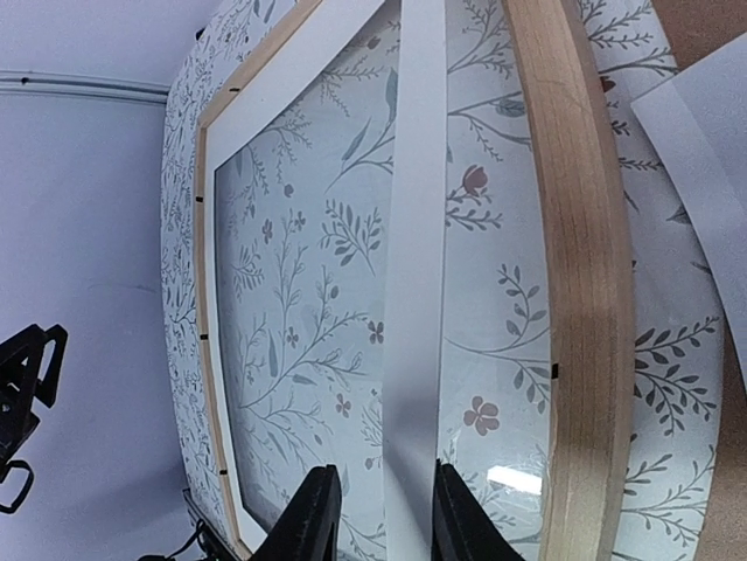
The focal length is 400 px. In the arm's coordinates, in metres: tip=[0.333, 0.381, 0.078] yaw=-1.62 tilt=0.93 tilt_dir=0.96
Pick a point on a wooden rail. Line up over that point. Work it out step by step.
Wooden rail: pixel (584, 293)
Spot straight below the gripper: (515, 414)
Error right in the image ≈ 0.034 m
Error up in the image ≈ 0.047 m
Image right, in the arm's axes = (cos(yaw), sin(yaw)) = (cos(-1.62), sin(-1.62)) = (-0.049, -0.999)
Image up, in the arm's axes = (-sin(yaw), cos(yaw)) = (0.999, -0.049)
Move = error right × image right + error up × image up = 0.034 × (-0.049, -0.999) + 0.047 × (0.999, -0.049) = (0.045, -0.036) m
New position = tip + move = (0.333, 0.381) + (0.045, -0.036) = (0.378, 0.345) m
Distance to move = √(0.045² + (-0.036)²) = 0.058 m
Lined up already (within 0.02 m)? 0.058 ≥ 0.02, so no
